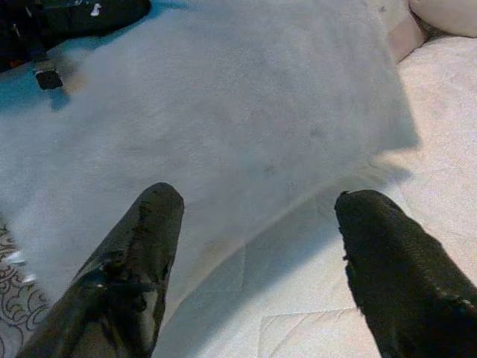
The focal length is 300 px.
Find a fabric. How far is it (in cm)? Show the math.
Pixel: (244, 104)
Edge pixels: (142, 21), (250, 239)
Span in pixels = √((250 - 142)² + (239 - 21)²) = 243 px
Physical span ≈ 18.0 cm
Depth = focal length × physical span / span in pixels = 300 × 18.0 / 243 = 22.2 cm
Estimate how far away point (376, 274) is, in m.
0.075
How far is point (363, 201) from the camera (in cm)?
8.9
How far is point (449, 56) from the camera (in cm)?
72.2
